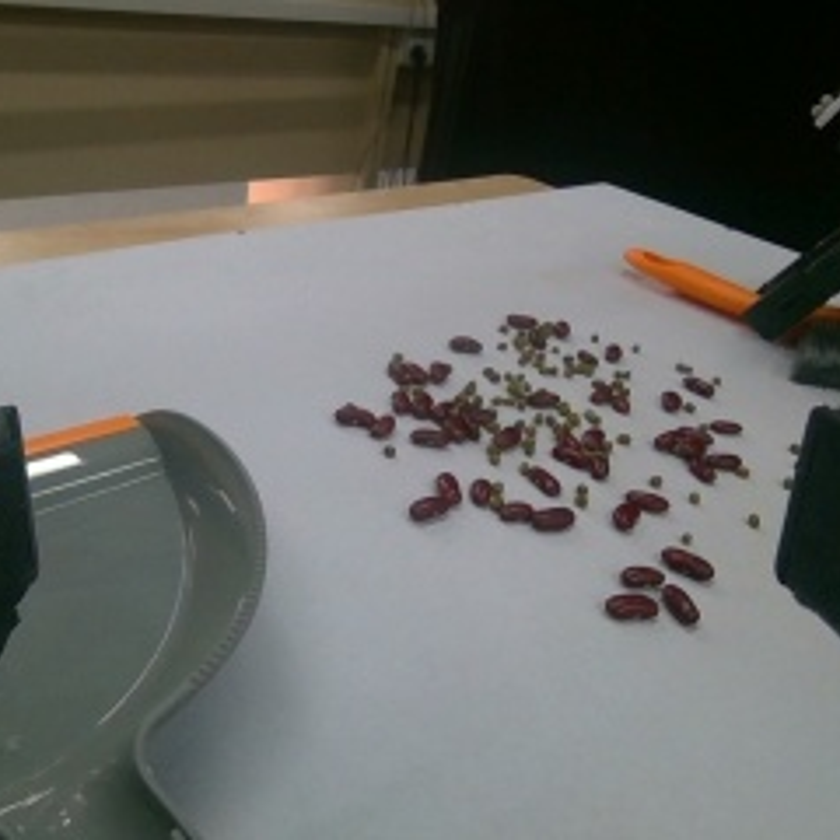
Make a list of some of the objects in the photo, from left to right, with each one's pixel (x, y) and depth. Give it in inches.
1. red kidney bean: [428, 509], 10.4 in
2. red kidney bean: [547, 519], 10.5 in
3. red kidney bean: [628, 607], 9.2 in
4. red kidney bean: [631, 575], 9.7 in
5. red kidney bean: [677, 600], 9.4 in
6. red kidney bean: [677, 558], 10.1 in

